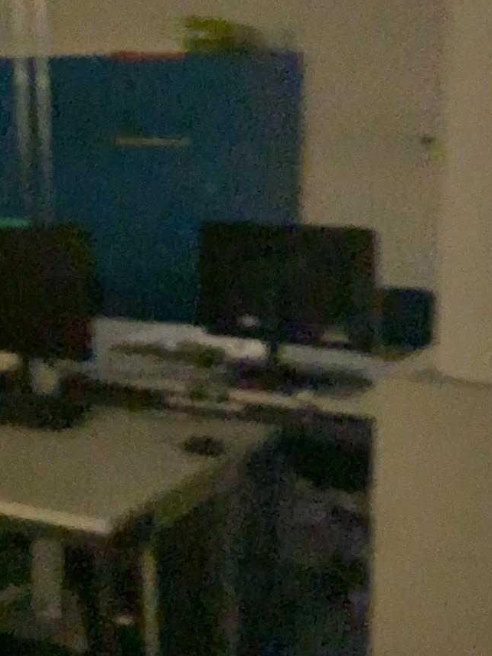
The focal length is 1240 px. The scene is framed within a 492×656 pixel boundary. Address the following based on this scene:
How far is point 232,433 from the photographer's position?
3.09 metres

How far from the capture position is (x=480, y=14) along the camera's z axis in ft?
8.29

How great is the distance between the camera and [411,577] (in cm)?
266

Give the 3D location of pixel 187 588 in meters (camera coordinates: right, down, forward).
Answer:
(-0.14, 0.63, 2.96)

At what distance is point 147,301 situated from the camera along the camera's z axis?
191 inches

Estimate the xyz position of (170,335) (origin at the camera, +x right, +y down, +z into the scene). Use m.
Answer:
(-0.25, 0.03, 4.05)

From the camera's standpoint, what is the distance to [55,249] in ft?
10.7

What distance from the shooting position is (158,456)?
9.51 feet

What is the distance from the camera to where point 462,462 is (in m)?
2.62

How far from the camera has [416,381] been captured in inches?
105

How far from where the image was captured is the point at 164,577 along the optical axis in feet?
9.70
